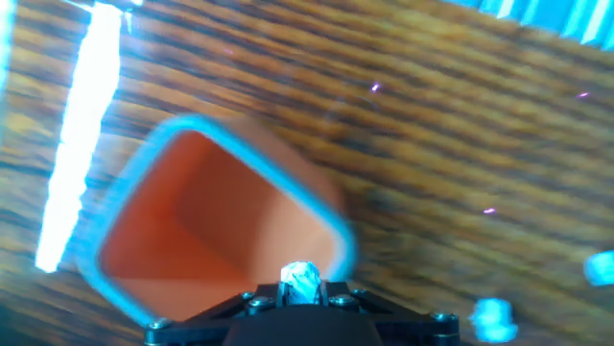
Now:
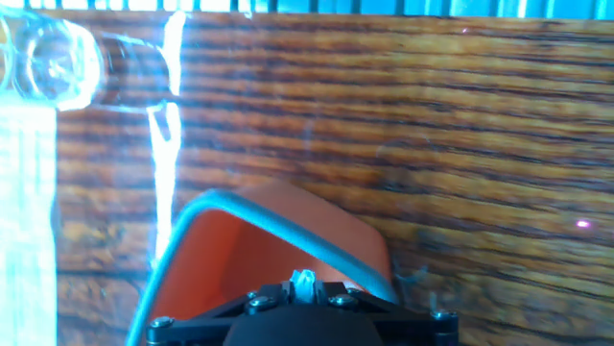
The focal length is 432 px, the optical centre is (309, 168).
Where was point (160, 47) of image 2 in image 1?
out of view
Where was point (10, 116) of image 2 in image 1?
out of view
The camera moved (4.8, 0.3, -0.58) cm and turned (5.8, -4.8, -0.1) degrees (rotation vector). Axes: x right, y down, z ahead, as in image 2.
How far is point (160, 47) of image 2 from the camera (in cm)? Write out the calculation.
In image 1: out of view, so can't triangulate
Estimated depth ≈ 45.1 cm
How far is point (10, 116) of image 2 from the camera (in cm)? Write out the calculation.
In image 1: out of view, so can't triangulate
Estimated depth ≈ 49.6 cm
